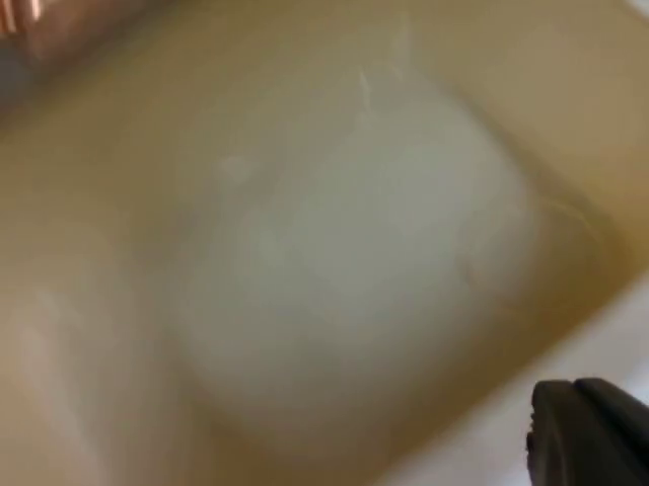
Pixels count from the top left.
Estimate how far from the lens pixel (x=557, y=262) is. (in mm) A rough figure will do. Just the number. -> 329
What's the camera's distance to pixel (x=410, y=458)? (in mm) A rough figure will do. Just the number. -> 298
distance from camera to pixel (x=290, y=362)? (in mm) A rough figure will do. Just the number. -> 326
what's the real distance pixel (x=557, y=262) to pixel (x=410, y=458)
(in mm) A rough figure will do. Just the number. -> 127
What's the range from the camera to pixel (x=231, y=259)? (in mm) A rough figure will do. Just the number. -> 351
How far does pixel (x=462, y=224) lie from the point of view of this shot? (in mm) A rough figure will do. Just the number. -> 343
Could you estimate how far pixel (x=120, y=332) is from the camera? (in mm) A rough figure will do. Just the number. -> 343
